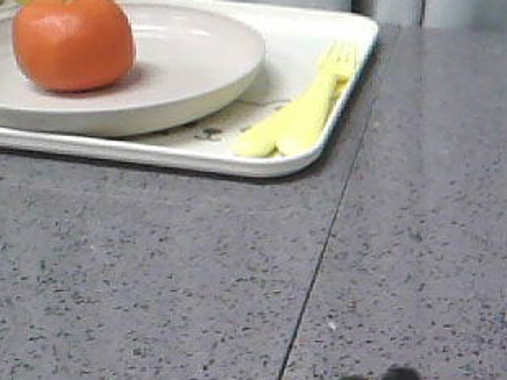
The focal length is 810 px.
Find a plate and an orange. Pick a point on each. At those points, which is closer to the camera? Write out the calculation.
Plate: at (200, 59), depth ≈ 56.6 cm
Orange: at (73, 35), depth ≈ 47.8 cm
Comparison: 47.8 < 56.6
Closer: orange
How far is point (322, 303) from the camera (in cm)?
33.8
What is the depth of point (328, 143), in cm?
47.7
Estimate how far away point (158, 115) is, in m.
0.447
